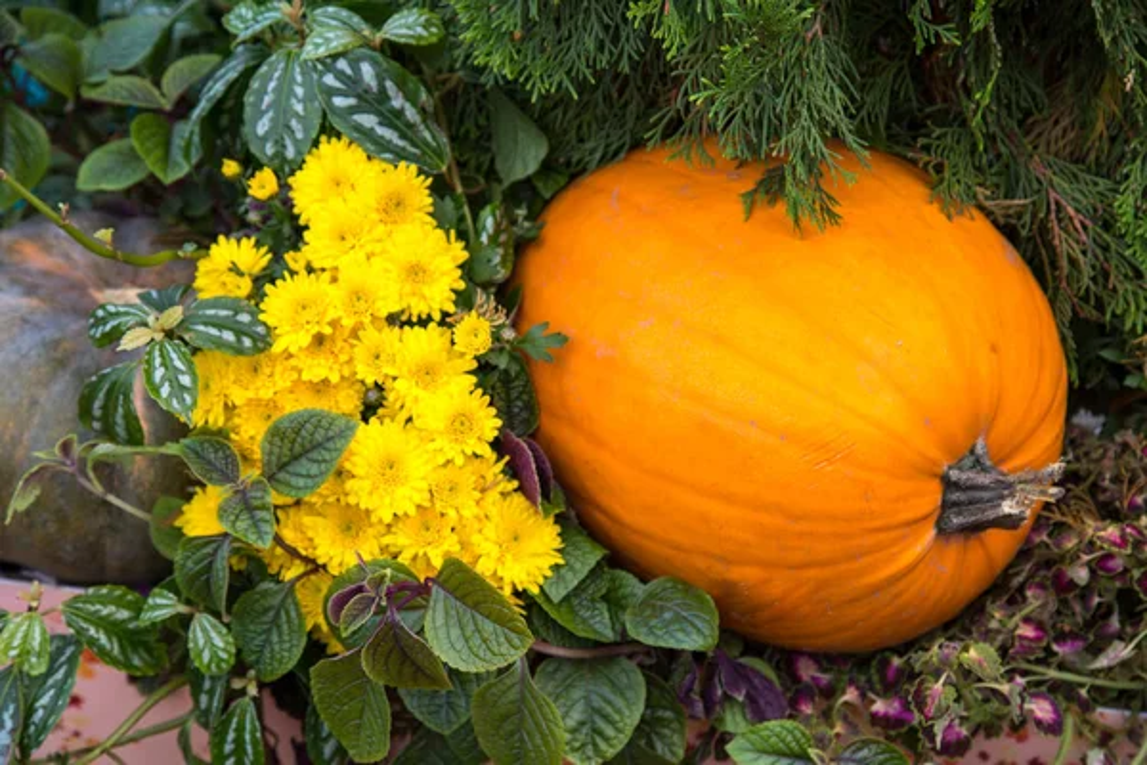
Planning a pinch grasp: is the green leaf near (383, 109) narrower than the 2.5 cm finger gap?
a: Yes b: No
b
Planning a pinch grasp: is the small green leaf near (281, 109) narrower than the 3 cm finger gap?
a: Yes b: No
b
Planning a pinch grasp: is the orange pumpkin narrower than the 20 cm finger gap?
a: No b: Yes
a
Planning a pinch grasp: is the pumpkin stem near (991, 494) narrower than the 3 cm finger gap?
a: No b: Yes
a
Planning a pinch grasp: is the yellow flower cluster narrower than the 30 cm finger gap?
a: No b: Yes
b
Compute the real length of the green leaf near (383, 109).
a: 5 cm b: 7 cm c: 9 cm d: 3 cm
c
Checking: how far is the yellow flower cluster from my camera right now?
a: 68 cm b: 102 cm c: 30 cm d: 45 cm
b
